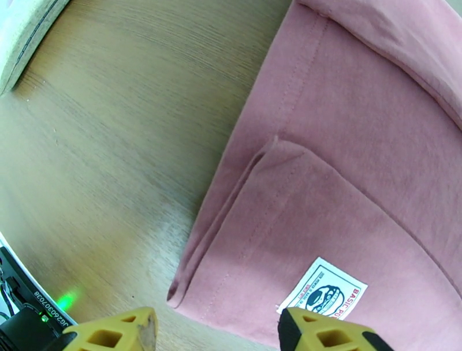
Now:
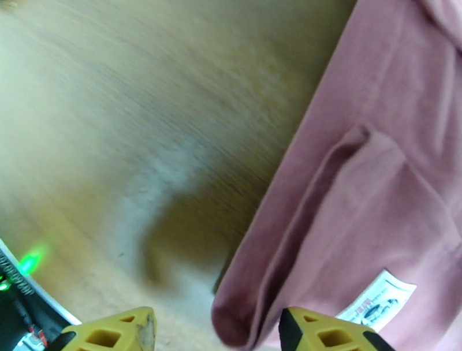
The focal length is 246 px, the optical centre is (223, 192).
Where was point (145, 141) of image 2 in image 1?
[140, 222]
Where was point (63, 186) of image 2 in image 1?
[89, 250]
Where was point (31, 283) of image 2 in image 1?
[66, 317]
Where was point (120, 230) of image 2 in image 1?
[131, 279]
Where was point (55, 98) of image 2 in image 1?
[75, 189]
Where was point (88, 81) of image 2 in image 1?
[96, 179]
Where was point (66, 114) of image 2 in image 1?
[85, 201]
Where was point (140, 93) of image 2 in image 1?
[131, 190]
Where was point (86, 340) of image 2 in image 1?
on the gripper
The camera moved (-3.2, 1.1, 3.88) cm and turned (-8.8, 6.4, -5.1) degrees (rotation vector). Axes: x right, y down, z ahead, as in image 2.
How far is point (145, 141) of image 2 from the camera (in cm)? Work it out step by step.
In image 1: (140, 222)
Lens distortion: small
With the camera's turn undone = (140, 222) rotated by (8.8, -6.4, 5.1) degrees = (108, 176)
Shift in x = 108 - 145 = -37 px
Pixels from centre = 108 - 223 = -115 px
Depth = (focal length × move right - pixels from centre × move ahead) / shift = (246 × (-3.2) - (-115) × 3.88) / (-37) = (-787.2 - (-446.2)) / (-37) = -341 / (-37) = 9.2 cm
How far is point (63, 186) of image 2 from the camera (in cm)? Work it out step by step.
In image 1: (89, 250)
Lens distortion: too large to triangulate
Estimated depth ≈ 9.3 cm
